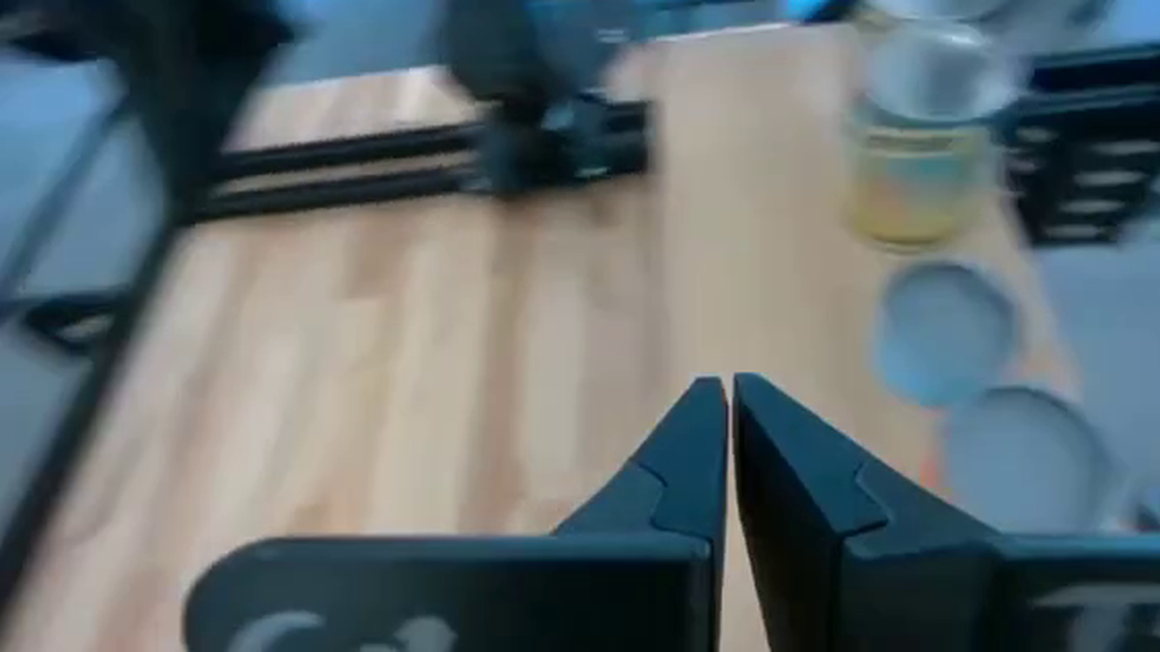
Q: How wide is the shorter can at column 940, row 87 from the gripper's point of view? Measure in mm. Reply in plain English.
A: A gripper closing on the shorter can at column 940, row 87 needs an opening of about 68 millimetres.
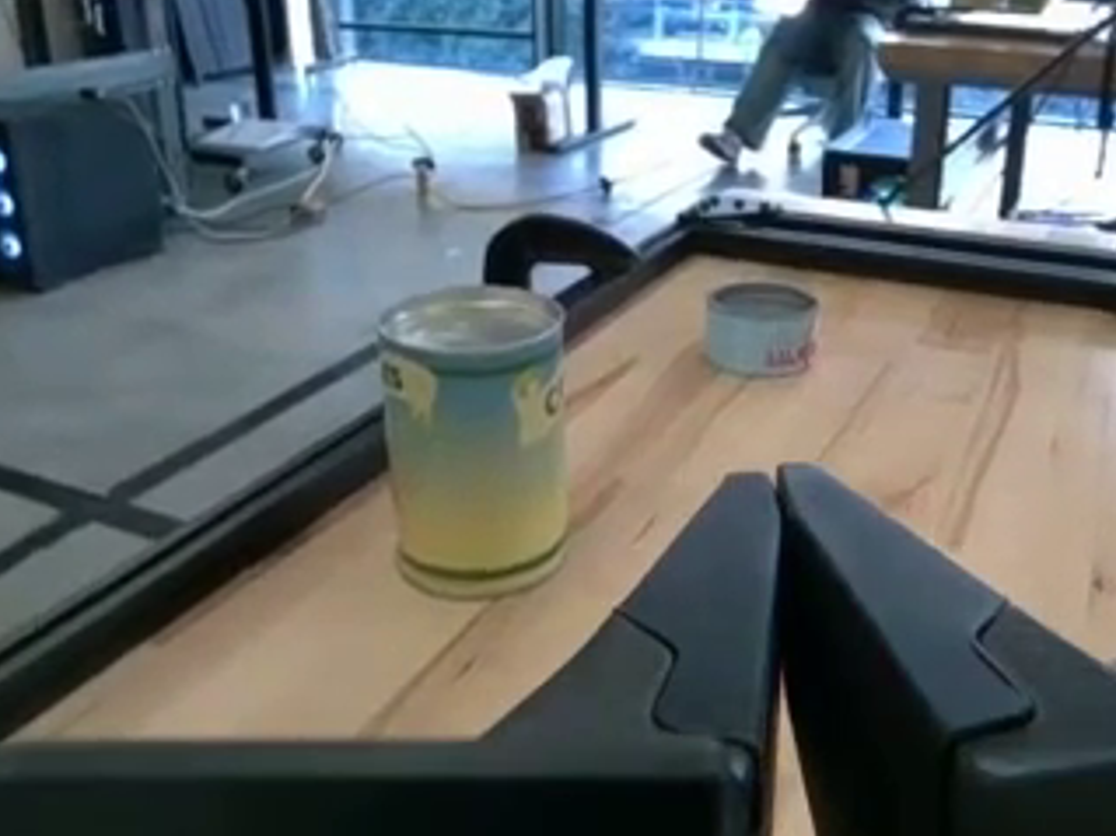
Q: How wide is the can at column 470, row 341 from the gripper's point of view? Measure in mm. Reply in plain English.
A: A gripper closing on the can at column 470, row 341 needs an opening of about 62 millimetres.
